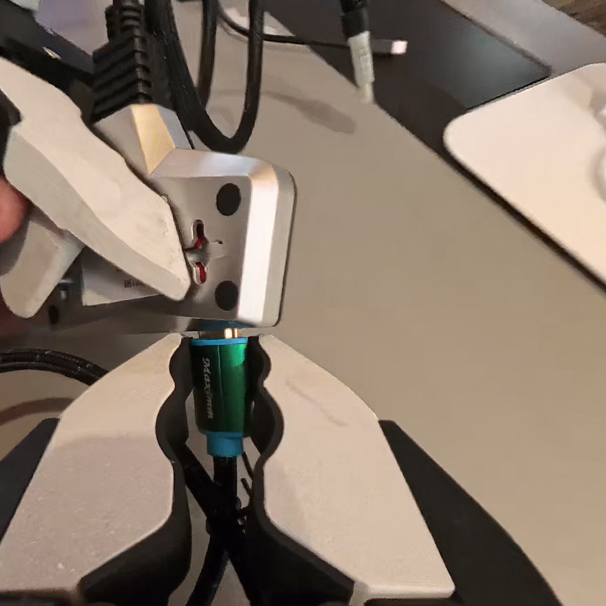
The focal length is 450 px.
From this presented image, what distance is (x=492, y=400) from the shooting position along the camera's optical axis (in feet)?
0.709

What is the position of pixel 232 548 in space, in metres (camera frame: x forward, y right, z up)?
(0.115, -0.020, -0.069)

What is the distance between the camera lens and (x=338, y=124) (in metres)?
0.326

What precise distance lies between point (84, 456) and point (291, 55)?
359 millimetres

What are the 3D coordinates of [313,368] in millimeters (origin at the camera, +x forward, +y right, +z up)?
(112, 2, -17)

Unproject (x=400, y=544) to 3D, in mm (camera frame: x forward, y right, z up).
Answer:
(68, 15, -37)

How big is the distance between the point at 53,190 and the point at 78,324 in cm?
4.1

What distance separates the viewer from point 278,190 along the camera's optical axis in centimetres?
11.2

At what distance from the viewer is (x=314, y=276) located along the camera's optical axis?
248 millimetres

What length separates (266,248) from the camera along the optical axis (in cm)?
11.1

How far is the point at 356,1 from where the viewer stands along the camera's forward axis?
26.3cm

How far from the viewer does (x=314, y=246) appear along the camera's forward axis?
0.260 meters

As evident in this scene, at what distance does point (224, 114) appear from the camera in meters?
0.321

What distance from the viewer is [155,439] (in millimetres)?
83
